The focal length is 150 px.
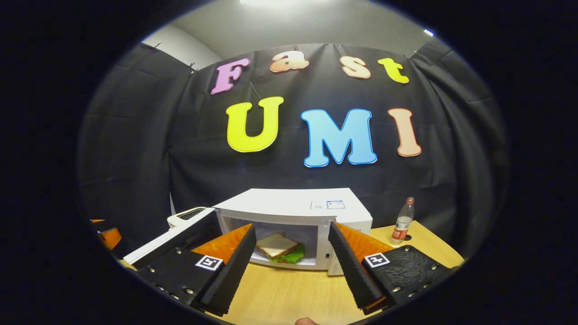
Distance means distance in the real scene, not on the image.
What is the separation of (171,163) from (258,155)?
2.080 ft

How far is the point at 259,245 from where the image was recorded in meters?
0.379

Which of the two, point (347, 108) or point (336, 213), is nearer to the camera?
point (336, 213)

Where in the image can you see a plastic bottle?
(403,221)

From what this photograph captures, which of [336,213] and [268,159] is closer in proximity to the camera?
[336,213]

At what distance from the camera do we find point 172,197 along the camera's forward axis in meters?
0.687

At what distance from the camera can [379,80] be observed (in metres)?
0.584

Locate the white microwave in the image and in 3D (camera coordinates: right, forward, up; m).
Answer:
(293, 205), at (0.007, 0.362, -0.119)

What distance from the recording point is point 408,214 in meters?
0.351

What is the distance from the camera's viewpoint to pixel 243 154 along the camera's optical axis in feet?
2.264

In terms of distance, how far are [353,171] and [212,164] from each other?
2.374ft

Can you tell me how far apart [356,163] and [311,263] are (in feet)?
1.622

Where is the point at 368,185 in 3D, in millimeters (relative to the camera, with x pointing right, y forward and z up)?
(356, 590, -104)

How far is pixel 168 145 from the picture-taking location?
29.10 inches

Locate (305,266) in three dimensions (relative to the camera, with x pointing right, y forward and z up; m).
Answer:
(0.040, 0.307, -0.320)

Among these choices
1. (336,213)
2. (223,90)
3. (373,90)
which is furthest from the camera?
(223,90)

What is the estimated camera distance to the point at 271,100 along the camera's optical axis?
0.679 metres

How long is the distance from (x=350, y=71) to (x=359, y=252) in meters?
0.919

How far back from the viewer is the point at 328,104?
0.635 meters
